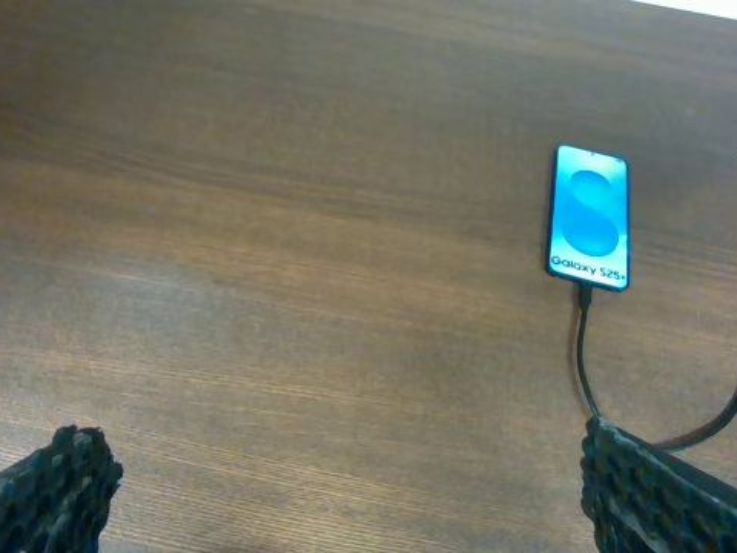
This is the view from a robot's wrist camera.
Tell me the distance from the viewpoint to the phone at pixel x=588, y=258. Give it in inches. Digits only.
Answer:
18.0
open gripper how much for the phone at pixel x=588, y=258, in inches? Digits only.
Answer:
3.0
